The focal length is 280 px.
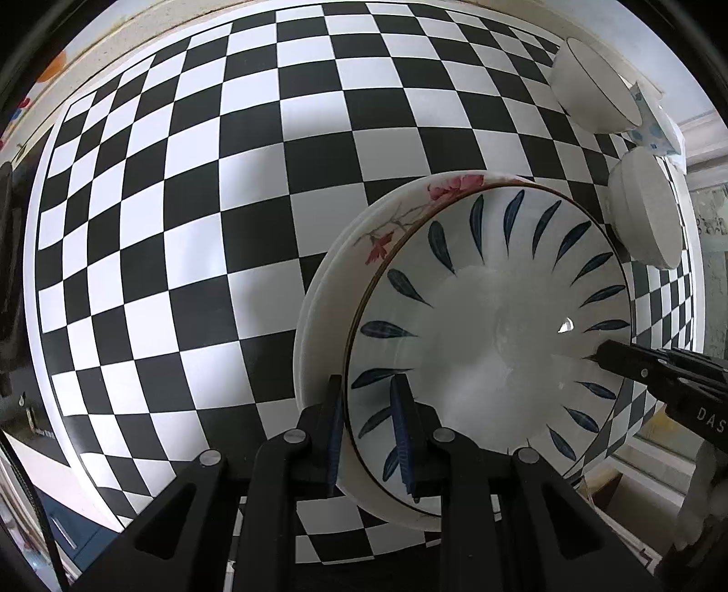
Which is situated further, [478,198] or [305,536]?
[305,536]

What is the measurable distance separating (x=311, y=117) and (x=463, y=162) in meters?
0.099

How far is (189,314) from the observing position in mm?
135

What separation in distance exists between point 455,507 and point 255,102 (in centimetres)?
21.9

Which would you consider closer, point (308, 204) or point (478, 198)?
point (478, 198)

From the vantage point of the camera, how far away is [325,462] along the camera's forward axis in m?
0.067

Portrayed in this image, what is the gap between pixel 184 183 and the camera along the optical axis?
13.2 cm

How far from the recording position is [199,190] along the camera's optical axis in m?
0.133

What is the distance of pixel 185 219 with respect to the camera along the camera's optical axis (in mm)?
133

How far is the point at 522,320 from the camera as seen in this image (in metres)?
0.134

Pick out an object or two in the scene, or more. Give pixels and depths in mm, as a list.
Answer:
- floral plate [396, 215]: 102 mm
- leaf-patterned plate [491, 319]: 132 mm
- checkered tabletop [181, 227]: 133 mm

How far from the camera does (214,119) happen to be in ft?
0.434

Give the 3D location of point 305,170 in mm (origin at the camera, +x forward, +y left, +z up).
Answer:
(139, 32, 77)

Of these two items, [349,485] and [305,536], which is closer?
[349,485]

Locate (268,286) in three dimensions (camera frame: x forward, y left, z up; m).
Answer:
(0.139, 0.050, 0.011)

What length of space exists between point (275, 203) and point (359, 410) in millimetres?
113

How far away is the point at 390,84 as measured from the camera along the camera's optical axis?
0.468ft

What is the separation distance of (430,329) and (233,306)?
10.3 centimetres
